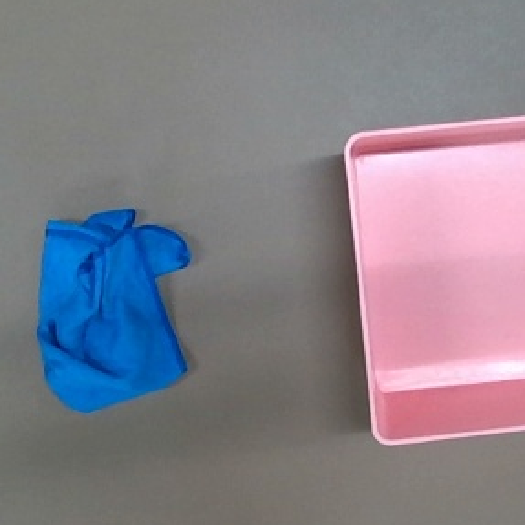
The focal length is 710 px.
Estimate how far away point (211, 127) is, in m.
0.61
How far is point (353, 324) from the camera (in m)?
0.64
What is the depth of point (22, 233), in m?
0.63
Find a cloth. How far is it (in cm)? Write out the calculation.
Pixel: (108, 341)
Opposite edges: (109, 406), (116, 210)
Apparent span = √((116 − 109)² + (406 − 210)²) = 196 px
Real span ≈ 17.7 cm
Depth = focal length × real span ÷ apparent span = 710 × 17.7 ÷ 196 = 64.1 cm
